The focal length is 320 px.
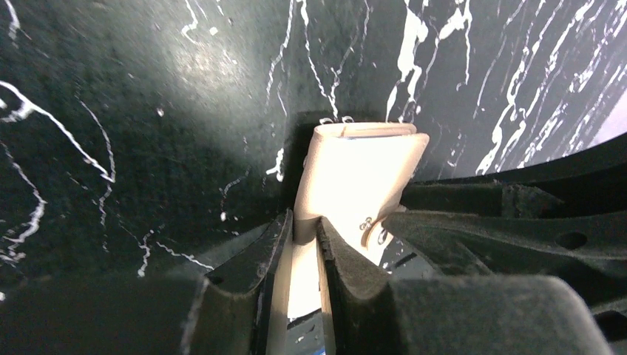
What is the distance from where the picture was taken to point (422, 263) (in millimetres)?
332

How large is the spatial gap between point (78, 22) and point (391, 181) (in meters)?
0.140

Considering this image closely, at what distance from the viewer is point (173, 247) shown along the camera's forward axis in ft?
0.422

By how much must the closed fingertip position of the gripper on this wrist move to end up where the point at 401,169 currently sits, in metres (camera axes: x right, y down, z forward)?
(0.051, -0.023, 0.017)

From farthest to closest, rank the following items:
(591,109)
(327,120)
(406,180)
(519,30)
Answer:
(591,109), (519,30), (406,180), (327,120)

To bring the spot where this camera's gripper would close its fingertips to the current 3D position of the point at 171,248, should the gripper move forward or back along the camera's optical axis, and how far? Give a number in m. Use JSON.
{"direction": "back", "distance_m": 0.021}

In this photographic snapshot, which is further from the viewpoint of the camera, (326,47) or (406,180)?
(406,180)

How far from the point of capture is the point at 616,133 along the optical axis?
53.5cm

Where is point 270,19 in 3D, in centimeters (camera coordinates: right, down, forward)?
(-1.2, -5.2, 10.4)

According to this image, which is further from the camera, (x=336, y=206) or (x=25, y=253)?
(x=336, y=206)

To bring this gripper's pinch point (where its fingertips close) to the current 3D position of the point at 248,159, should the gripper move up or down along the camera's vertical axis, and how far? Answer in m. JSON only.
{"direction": "up", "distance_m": 0.026}

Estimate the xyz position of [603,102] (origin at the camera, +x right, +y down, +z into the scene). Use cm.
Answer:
(40.2, -10.6, 42.9)

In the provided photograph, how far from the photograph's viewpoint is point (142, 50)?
8.7cm

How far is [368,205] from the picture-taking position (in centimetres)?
16.8

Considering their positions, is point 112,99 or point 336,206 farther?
point 336,206

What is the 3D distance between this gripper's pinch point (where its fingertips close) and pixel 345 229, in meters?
0.031

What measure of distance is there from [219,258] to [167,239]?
0.098 ft

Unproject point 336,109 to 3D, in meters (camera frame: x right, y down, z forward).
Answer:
(0.013, -0.032, 0.142)

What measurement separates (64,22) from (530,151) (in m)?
0.409

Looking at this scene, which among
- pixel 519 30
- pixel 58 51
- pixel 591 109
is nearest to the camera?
pixel 58 51

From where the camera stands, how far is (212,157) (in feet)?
0.386

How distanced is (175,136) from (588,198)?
0.573 ft

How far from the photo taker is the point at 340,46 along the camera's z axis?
0.126 meters

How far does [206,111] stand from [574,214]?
0.553 feet

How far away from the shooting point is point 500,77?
0.715 feet

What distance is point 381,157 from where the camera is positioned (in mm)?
153

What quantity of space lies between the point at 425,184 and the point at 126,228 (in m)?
0.148
